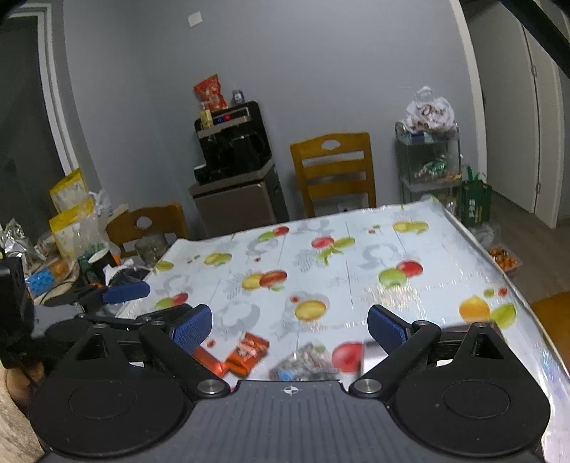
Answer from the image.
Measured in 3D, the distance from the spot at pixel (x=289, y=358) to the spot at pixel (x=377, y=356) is 12 centimeters.
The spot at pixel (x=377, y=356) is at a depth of 32 centimeters.
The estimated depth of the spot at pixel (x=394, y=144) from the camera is 138 centimeters.
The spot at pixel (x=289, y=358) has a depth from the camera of 35 centimeters.
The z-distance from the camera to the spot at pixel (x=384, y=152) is 141 centimeters.
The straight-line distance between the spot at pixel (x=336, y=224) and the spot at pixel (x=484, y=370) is 67 centimeters.
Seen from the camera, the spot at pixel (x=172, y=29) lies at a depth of 116 centimeters.
